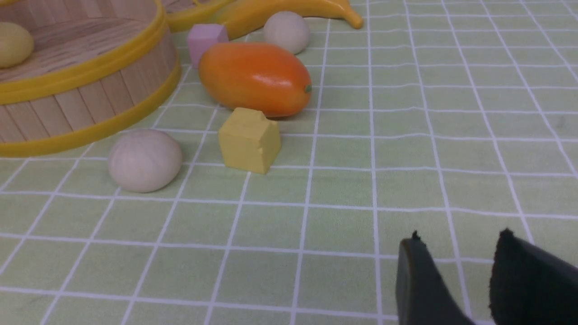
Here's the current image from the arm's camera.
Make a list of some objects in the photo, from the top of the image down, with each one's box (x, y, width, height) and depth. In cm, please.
1. wooden round tray: [0, 0, 181, 157]; 33.2 cm
2. white round object: [263, 11, 47, 43]; 43.5 cm
3. beige round object: [0, 22, 34, 47]; 39.6 cm
4. purple cube: [187, 24, 41, 45]; 42.1 cm
5. orange papaya: [198, 42, 114, 75]; 33.6 cm
6. yellow block: [218, 107, 63, 67]; 29.9 cm
7. white round object: [108, 129, 74, 64]; 29.4 cm

